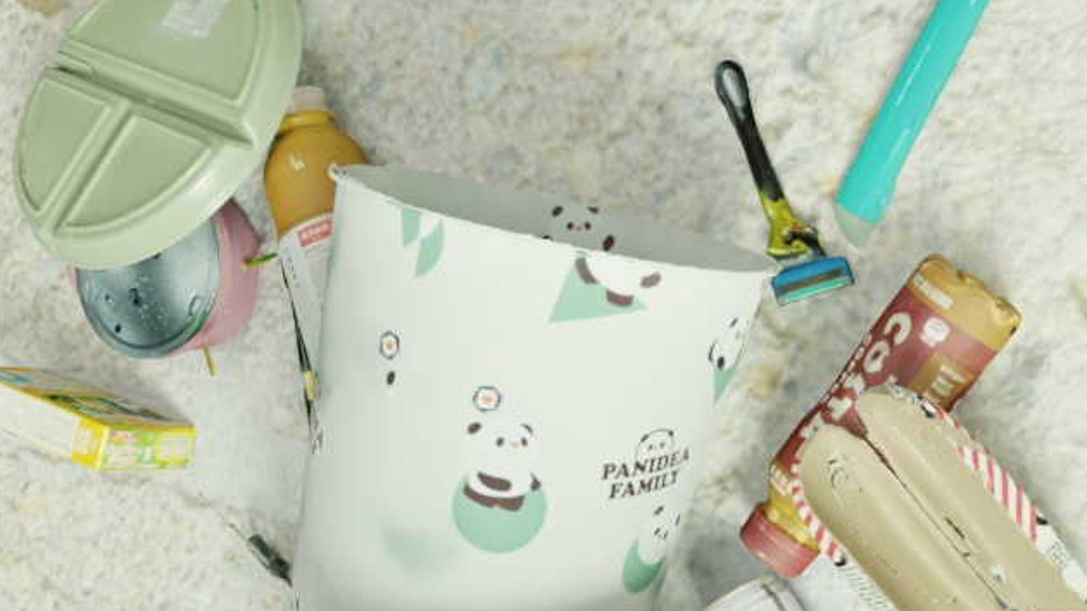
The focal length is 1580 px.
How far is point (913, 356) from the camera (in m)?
0.771
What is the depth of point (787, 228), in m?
0.832
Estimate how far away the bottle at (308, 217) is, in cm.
94.7
